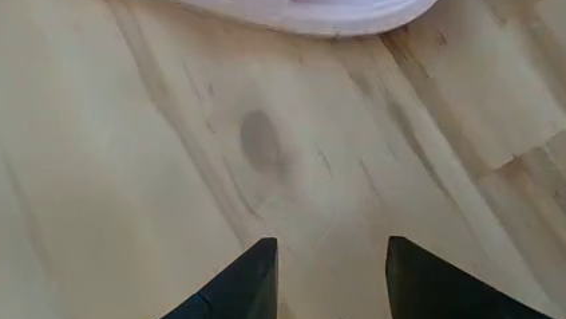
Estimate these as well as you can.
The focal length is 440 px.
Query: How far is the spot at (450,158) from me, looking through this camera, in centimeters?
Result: 17.8 cm
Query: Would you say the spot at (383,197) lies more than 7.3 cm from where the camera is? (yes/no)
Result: Yes
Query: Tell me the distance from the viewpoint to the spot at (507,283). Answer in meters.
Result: 0.165 m
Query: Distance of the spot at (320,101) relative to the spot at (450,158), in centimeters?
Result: 6.1 cm
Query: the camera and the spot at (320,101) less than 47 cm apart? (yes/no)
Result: Yes
